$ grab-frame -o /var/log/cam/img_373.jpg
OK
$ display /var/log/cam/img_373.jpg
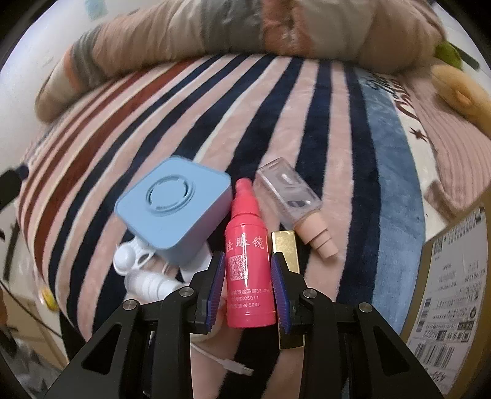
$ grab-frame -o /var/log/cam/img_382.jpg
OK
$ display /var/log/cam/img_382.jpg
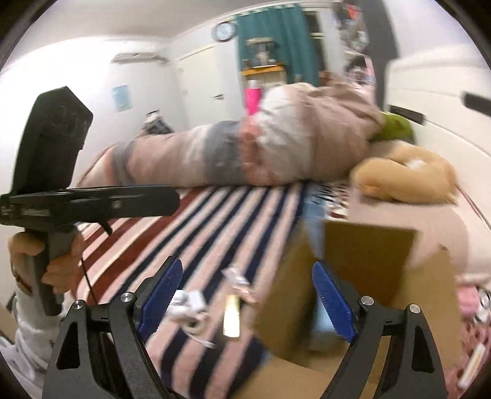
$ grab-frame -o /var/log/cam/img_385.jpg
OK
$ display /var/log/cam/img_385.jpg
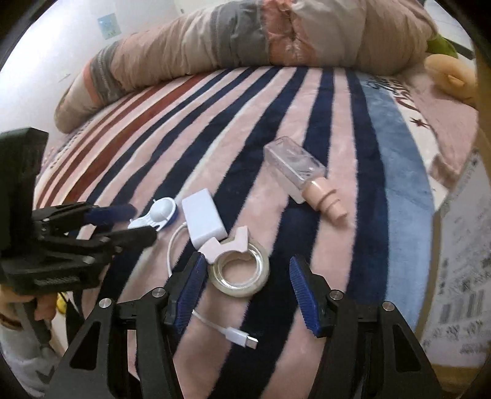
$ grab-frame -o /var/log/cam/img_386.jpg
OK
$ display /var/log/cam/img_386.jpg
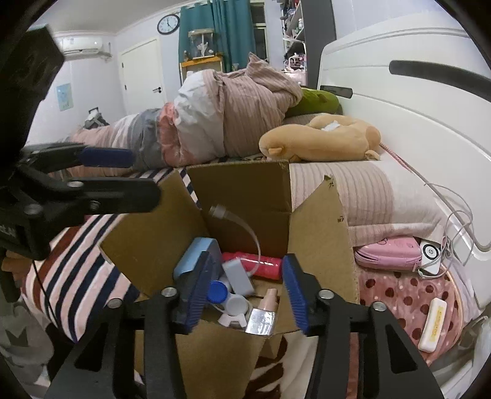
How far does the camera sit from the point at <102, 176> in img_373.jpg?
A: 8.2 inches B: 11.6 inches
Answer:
A: 8.2 inches
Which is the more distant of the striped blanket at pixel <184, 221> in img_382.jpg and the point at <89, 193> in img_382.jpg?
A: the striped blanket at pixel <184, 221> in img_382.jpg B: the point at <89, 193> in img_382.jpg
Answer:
A: the striped blanket at pixel <184, 221> in img_382.jpg
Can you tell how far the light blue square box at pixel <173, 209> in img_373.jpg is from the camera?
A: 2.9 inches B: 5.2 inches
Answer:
B: 5.2 inches
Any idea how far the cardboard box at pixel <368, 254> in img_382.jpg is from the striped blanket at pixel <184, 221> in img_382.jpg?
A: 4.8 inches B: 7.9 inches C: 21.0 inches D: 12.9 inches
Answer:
C: 21.0 inches
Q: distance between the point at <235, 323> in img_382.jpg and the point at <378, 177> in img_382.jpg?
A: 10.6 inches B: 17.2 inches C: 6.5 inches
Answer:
B: 17.2 inches
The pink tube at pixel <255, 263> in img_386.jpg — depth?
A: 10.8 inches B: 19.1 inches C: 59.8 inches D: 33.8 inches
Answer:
A: 10.8 inches
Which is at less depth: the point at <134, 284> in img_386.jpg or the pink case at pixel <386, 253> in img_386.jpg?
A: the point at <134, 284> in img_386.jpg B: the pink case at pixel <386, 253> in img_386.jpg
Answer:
A: the point at <134, 284> in img_386.jpg
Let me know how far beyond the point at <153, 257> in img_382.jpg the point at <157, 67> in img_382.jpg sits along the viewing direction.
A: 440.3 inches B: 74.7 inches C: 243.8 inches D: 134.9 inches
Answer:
B: 74.7 inches
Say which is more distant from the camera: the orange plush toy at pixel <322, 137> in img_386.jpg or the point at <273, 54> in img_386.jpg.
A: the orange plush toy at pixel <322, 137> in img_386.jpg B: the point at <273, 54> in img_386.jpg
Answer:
B: the point at <273, 54> in img_386.jpg
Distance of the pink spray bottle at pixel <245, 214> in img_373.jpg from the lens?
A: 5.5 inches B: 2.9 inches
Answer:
A: 5.5 inches
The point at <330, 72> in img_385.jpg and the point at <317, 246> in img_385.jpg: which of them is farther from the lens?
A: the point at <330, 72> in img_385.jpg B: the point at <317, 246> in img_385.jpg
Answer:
A: the point at <330, 72> in img_385.jpg
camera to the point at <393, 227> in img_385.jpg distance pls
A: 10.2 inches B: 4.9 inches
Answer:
B: 4.9 inches
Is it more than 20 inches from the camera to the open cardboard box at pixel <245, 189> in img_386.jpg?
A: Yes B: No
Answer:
B: No
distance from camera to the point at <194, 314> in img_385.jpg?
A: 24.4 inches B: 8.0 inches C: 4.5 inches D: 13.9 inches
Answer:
C: 4.5 inches
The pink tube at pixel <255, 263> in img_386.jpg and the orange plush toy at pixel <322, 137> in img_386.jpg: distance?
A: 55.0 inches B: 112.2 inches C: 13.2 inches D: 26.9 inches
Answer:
C: 13.2 inches
